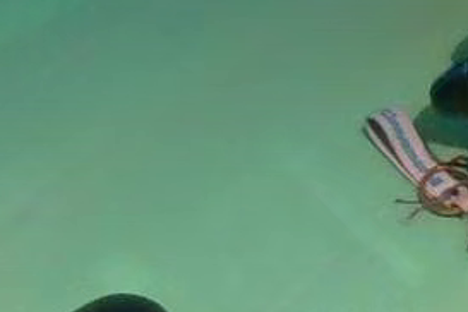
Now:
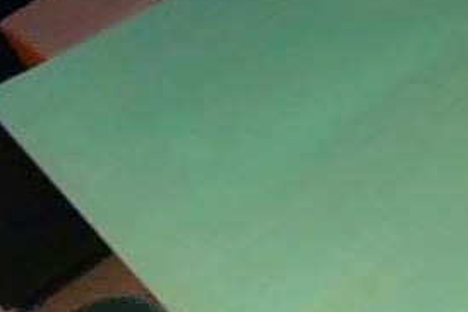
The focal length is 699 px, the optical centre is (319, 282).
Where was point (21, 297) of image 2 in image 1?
out of view
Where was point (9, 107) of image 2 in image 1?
out of view
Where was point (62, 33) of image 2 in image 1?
out of view
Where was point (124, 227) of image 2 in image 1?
out of view
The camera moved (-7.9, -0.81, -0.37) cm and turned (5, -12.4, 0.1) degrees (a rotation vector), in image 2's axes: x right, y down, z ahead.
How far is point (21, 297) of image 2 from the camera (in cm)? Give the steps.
Same point in image 1: out of view, so can't triangulate
Depth by eye ≈ 96.4 cm
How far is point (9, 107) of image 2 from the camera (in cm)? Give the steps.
Same point in image 1: out of view, so can't triangulate
Depth by eye ≈ 46.8 cm
